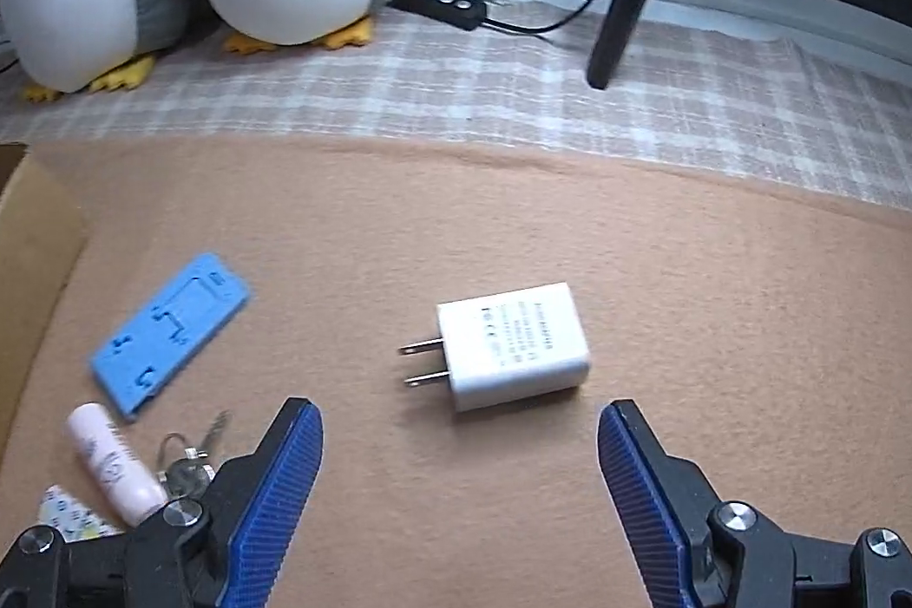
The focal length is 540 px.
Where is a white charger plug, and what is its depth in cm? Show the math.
Pixel: (508, 349)
Edge pixels: (484, 297), (502, 402)
Apparent span = √((502 - 484)² + (402 - 297)²) = 107 px
True span ≈ 3.6 cm
Depth = focal length × true span / apparent span = 540 × 3.6 / 107 = 18.2 cm
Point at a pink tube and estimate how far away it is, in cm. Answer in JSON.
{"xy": [114, 474], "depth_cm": 15.5}
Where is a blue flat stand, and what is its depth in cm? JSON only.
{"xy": [170, 331], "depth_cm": 20.0}
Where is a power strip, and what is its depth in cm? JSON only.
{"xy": [439, 2], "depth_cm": 31.6}
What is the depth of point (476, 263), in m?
0.217
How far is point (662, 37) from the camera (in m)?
0.306
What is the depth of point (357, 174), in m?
0.247
